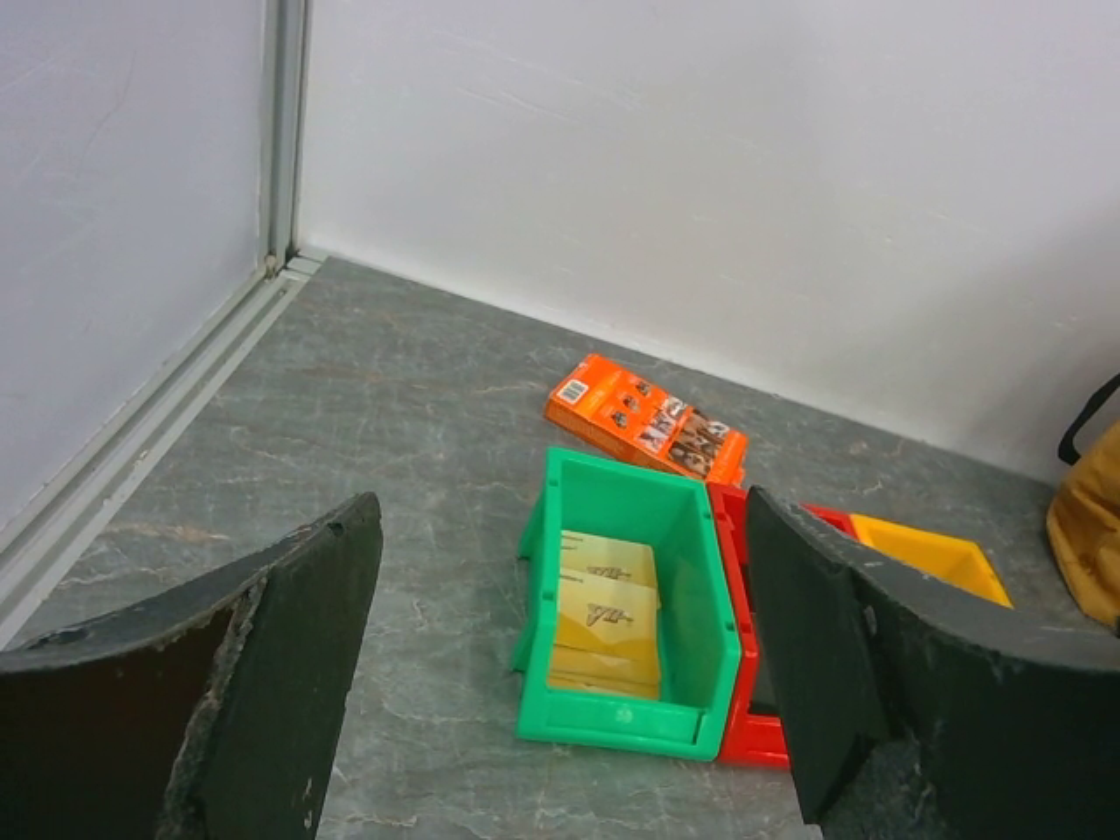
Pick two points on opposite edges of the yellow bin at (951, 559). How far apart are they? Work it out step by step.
Actual size ≈ 12.1 cm
Edges: (853, 515), (998, 579)
Apparent size = √((998 − 853)² + (579 − 515)²) = 158 px
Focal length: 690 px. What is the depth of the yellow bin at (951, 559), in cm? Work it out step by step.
Distance from the camera = focal length × actual size ÷ apparent size = 690 × 12.1 ÷ 158 = 52.8 cm
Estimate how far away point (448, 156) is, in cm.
68.1
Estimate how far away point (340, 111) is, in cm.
66.3
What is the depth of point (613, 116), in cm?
64.7
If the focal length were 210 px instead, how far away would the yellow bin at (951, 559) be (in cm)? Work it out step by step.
Distance from the camera = focal length × actual size ÷ apparent size = 210 × 12.1 ÷ 158 = 16.1 cm
